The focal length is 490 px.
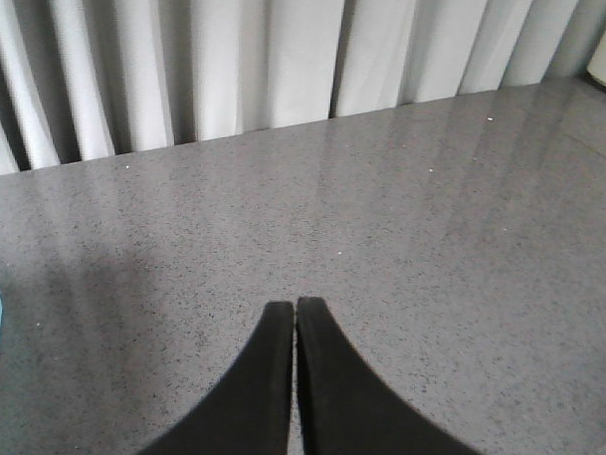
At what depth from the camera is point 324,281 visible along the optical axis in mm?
600

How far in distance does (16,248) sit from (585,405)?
0.653 meters

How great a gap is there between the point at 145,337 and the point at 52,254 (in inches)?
7.06

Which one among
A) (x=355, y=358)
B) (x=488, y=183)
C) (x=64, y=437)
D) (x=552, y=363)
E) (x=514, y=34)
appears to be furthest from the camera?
(x=514, y=34)

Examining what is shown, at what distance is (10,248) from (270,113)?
43.8 centimetres

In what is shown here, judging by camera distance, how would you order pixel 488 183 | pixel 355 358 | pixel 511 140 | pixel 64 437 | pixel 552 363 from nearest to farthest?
pixel 355 358 → pixel 64 437 → pixel 552 363 → pixel 488 183 → pixel 511 140

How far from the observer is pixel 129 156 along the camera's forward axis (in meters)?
0.762

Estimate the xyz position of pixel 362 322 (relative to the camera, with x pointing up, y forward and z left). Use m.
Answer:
(-0.104, 0.542, -0.066)

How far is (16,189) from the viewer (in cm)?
68.7

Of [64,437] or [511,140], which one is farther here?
[511,140]

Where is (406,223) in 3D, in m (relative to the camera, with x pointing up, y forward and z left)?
(0.005, 0.652, -0.139)

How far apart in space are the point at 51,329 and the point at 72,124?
1.107 ft

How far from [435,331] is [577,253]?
249 millimetres

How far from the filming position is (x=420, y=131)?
0.828 meters

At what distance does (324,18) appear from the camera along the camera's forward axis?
75.2 centimetres

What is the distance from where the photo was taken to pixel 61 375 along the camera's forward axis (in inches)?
19.23

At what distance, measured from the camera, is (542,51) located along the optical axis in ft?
3.165

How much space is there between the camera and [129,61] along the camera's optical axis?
68.3 cm

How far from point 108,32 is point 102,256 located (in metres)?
0.306

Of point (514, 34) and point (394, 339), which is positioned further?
point (514, 34)

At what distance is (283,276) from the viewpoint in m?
0.603

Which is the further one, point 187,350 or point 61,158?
point 61,158

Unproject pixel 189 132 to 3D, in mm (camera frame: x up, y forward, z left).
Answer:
(158, 810, 189)
